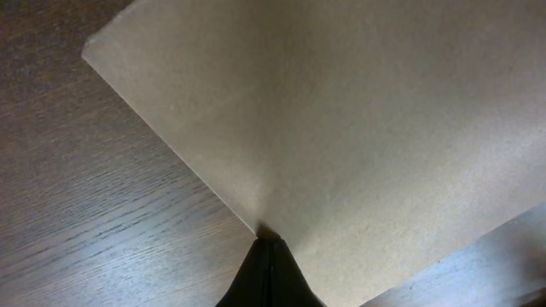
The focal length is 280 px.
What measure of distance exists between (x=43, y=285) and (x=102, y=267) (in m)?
0.046

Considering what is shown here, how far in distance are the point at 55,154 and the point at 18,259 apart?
0.307 ft

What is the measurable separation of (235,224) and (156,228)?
5.8 centimetres

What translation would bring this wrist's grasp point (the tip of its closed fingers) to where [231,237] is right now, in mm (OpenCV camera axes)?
(-33, 33, 125)

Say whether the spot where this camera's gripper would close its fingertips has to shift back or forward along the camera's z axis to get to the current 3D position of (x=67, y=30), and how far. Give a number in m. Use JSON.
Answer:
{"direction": "forward", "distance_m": 0.048}

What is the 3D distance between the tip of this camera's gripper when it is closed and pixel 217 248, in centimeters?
14.2

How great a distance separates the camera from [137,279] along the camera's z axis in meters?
0.223

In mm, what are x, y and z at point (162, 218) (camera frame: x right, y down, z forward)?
(-82, 47, 202)

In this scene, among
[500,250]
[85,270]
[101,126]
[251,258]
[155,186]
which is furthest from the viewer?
[500,250]

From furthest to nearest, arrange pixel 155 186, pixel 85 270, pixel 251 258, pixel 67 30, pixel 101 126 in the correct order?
pixel 85 270
pixel 155 186
pixel 101 126
pixel 67 30
pixel 251 258

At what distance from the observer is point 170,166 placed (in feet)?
0.609

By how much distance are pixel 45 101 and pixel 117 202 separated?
0.248 ft

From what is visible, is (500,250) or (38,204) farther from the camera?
(500,250)

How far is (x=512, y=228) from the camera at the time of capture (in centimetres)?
27.5

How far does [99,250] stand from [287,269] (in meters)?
0.195

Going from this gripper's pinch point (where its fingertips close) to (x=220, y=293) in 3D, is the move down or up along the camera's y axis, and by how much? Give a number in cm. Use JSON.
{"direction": "down", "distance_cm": 9.1}

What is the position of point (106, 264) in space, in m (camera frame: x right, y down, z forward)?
(-0.130, 0.085, 0.211)

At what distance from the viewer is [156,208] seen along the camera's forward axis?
0.649 feet

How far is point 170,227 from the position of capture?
207mm

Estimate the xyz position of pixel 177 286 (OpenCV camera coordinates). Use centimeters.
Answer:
(-8.3, 11.2, 23.3)

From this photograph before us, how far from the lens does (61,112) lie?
0.160m

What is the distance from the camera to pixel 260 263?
74mm

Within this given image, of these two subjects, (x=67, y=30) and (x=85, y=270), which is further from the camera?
(x=85, y=270)

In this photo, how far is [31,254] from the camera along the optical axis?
0.197 meters

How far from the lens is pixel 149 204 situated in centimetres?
19.5

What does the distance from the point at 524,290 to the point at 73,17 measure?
50.1 centimetres

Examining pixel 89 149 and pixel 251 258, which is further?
pixel 89 149
